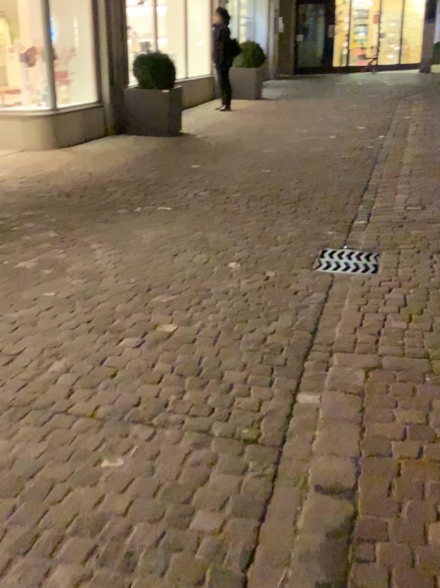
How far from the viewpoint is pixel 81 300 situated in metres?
3.77

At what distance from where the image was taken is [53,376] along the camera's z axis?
293 cm

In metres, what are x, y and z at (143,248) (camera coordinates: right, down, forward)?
(-0.49, -0.29, 4.66)

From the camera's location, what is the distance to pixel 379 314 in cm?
366

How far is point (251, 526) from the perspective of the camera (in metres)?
2.07

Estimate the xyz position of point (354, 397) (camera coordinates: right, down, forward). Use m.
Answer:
(0.51, 0.40, 2.84)

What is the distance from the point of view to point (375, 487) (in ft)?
7.43

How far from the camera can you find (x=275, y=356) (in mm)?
3185

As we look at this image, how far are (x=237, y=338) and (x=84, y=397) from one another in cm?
85

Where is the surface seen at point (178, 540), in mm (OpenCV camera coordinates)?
(-114, 671, 2000)

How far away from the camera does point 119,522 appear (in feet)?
6.75

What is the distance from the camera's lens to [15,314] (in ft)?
11.7

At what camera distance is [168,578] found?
73.2 inches
